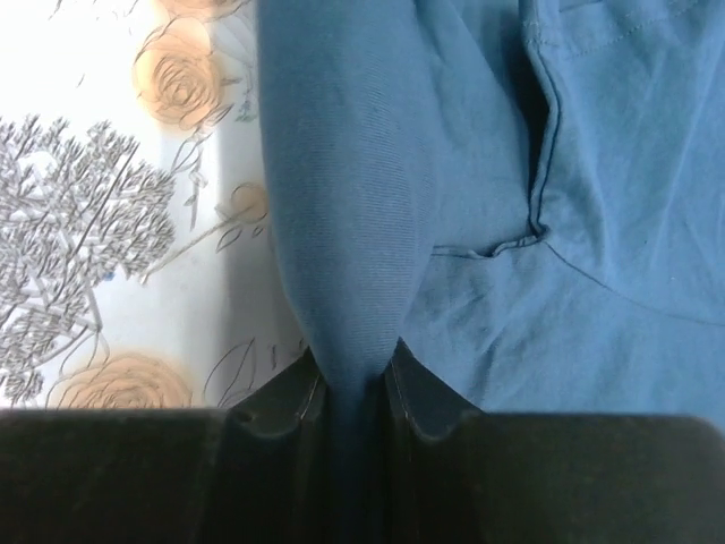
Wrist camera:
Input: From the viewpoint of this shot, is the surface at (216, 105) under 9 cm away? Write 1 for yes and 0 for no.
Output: 0
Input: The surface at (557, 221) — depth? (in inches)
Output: 7.0 in.
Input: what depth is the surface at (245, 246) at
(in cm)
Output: 14.7 cm.
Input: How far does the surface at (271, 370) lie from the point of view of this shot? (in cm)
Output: 15.3 cm.
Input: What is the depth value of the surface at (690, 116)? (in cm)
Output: 18.9 cm.
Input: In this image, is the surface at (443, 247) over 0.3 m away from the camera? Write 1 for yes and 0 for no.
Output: 0
